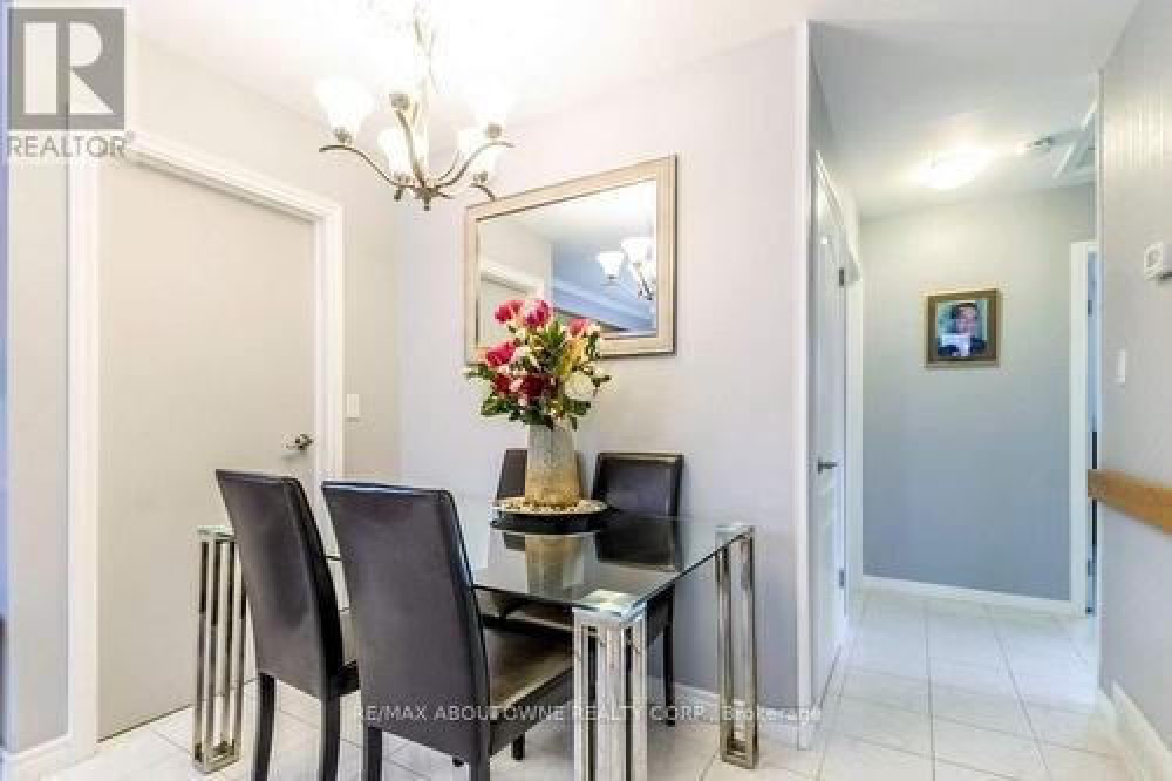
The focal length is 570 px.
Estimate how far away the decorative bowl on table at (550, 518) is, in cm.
184.9
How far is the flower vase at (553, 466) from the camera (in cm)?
189.8
